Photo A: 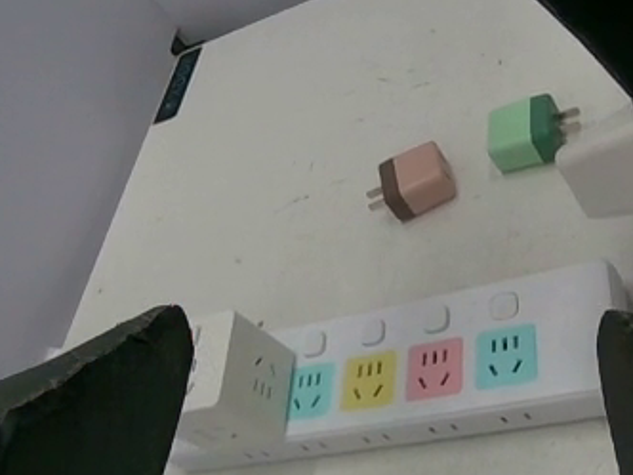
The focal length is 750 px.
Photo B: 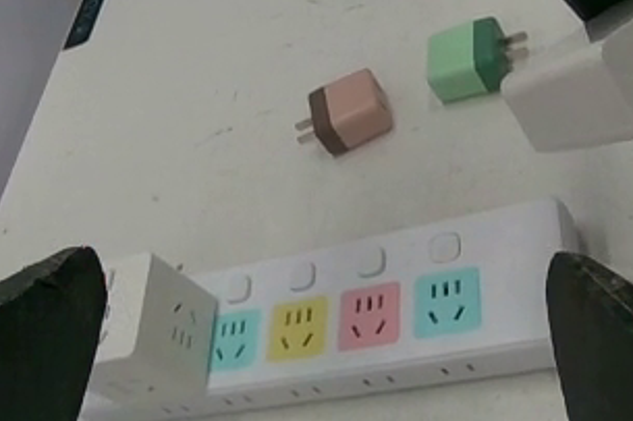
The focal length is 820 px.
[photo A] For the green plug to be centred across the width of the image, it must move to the left.
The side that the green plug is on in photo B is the right.
